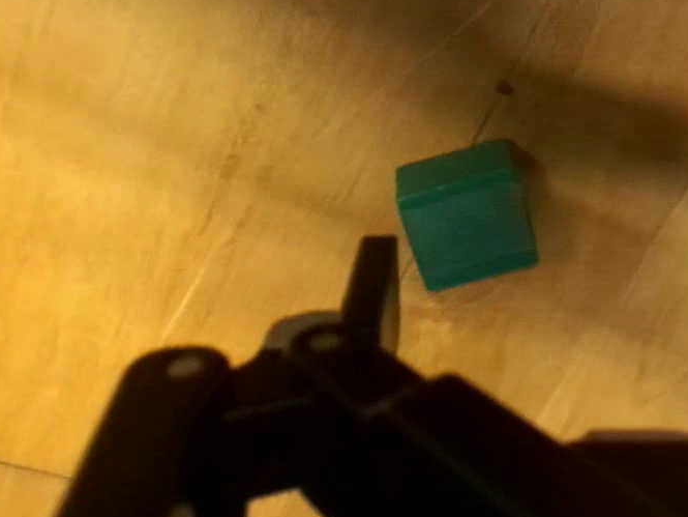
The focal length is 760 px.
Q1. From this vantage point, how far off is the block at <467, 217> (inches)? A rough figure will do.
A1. 10 inches.

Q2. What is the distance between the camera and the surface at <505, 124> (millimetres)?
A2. 269 millimetres.

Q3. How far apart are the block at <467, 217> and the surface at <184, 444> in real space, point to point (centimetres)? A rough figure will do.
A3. 17 centimetres.

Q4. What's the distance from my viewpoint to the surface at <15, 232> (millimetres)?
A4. 304 millimetres.

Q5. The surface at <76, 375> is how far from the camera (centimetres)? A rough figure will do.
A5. 33 centimetres.

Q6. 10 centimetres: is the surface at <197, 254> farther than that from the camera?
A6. Yes.

